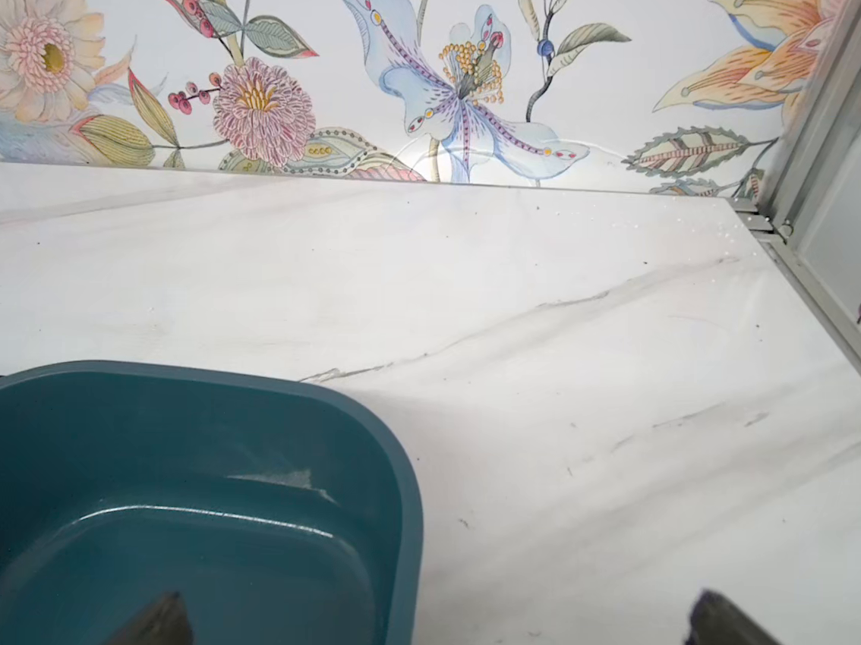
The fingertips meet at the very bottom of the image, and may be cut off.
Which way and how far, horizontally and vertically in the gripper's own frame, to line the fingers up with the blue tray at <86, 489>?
left 13.2 centimeters, down 5.2 centimeters
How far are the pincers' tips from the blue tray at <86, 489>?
around 16.8 centimeters
